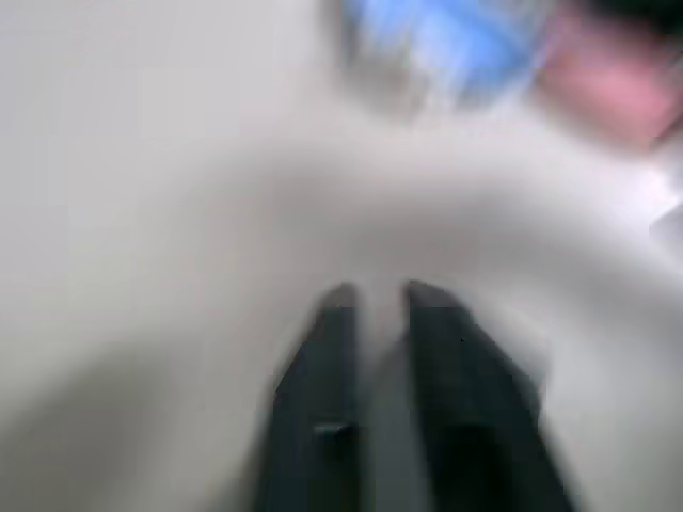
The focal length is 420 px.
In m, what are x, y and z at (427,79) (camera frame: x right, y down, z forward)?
(0.062, -0.128, 0.301)

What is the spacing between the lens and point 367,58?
0.976 ft

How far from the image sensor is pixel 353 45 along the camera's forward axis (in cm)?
30.1

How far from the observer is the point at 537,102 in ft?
1.122

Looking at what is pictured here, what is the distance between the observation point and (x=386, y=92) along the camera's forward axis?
282 mm

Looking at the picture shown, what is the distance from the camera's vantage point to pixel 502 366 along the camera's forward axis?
0.068m

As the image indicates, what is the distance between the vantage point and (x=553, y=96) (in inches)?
14.06

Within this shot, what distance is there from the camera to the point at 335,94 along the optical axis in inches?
10.38

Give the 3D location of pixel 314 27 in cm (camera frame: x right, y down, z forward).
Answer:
(-1.9, -16.6, 30.0)

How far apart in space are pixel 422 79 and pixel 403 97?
0.095ft

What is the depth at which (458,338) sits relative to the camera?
0.072 meters

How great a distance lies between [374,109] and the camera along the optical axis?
0.877ft

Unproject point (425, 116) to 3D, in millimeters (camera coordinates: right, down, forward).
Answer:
(56, -94, 280)
